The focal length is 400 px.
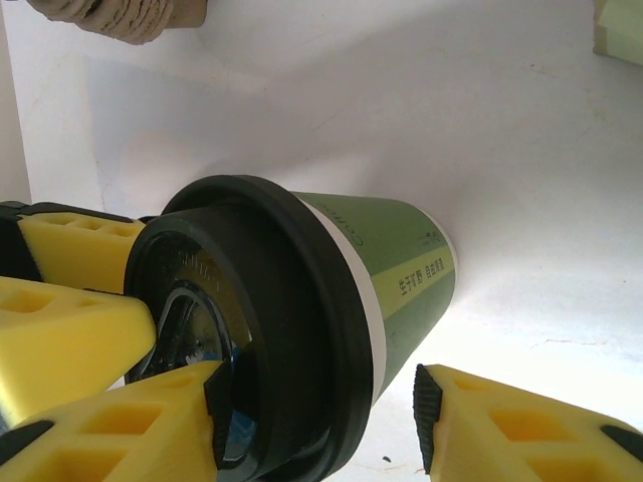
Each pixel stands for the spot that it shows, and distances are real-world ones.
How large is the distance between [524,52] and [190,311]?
0.157 metres

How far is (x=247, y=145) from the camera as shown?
25.2 centimetres

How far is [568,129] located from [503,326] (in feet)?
0.279

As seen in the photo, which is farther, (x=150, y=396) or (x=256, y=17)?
(x=256, y=17)

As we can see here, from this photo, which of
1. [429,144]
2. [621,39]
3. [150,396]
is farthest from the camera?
[429,144]

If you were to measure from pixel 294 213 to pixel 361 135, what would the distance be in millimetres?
121

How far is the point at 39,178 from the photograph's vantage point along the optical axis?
47.0cm

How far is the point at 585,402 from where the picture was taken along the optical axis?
15.7cm

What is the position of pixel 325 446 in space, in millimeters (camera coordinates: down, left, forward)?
(49, -1, 93)

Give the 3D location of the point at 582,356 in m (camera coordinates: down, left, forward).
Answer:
(0.046, -0.105, 0.156)

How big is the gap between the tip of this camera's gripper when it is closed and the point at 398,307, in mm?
31

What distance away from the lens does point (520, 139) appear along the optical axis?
0.159 meters

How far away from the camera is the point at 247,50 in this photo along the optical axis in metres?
0.243

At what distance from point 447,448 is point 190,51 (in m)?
0.288

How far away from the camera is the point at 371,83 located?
0.196 metres

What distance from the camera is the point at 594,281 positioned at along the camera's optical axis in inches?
5.92

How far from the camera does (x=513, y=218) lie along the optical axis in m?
0.165

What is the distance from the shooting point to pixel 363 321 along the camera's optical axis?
9.2 centimetres

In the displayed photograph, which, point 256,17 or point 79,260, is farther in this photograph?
point 256,17

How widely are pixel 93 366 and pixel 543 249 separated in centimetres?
16.2

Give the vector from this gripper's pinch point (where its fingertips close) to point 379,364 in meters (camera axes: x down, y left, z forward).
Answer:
(-0.003, -0.014, 0.005)

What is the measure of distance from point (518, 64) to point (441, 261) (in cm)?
8.5

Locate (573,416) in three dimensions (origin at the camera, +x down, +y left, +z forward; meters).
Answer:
(0.030, -0.044, 0.067)

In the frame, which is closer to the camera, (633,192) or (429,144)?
(633,192)

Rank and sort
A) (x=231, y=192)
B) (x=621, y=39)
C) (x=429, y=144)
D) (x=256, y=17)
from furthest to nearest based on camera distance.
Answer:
(x=256, y=17) > (x=429, y=144) > (x=621, y=39) > (x=231, y=192)

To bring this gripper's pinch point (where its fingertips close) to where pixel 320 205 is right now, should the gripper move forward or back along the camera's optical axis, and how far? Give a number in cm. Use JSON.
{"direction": "forward", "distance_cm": 1.7}

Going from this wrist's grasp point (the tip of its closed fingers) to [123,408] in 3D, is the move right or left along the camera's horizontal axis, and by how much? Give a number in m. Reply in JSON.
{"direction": "left", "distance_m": 0.037}
